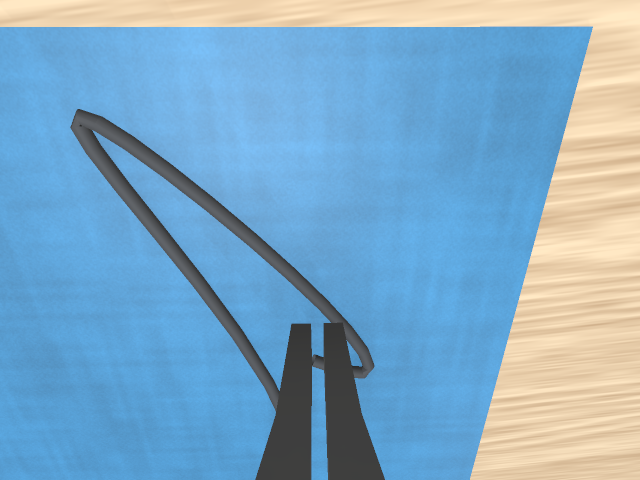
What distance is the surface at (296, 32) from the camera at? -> Looks like 9.9 cm.
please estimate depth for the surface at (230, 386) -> About 15.3 cm.
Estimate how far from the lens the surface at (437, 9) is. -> The surface at (437, 9) sits about 9.9 cm away.
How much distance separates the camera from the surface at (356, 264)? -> 13.0 cm or so.
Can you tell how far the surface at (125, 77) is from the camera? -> Estimated at 10.3 cm.
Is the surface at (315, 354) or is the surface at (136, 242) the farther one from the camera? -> The surface at (315, 354), it's more distant.
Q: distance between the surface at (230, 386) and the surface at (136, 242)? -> Somewhere around 6.9 cm.
